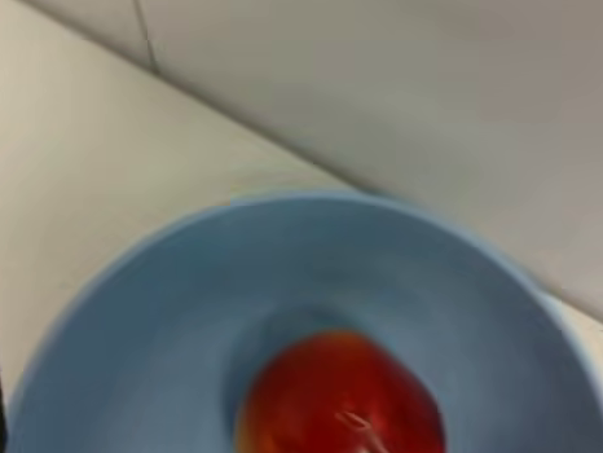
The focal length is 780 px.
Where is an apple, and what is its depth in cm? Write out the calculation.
Position in the image: (334, 421)
Opposite edges: (238, 412), (439, 412)
Apparent span = 439 - 238 = 201 px
True span ≈ 7.3 cm
Depth = focal length × true span / apparent span = 780 × 7.3 / 201 = 28.3 cm
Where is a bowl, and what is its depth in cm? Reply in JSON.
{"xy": [127, 397], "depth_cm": 31.1}
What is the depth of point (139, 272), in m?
0.291
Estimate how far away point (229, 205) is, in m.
0.296
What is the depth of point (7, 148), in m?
0.403
